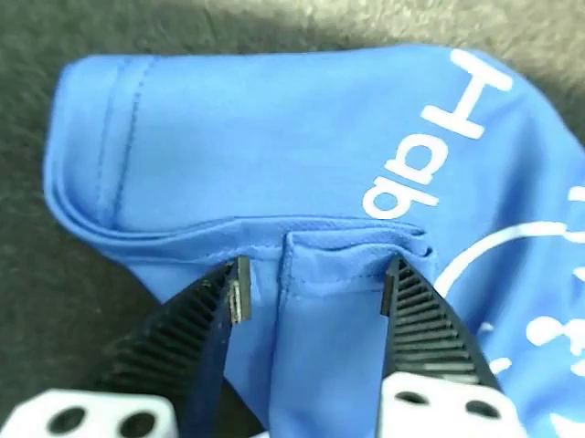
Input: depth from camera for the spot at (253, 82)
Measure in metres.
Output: 0.127 metres
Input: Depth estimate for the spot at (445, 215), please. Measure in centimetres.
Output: 13.9 centimetres
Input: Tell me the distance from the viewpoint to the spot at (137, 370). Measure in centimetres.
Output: 8.6 centimetres
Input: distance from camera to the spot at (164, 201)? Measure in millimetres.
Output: 126 millimetres
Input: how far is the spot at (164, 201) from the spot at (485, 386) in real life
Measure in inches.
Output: 3.7 inches
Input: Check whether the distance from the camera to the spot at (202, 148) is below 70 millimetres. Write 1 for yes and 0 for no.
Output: 0
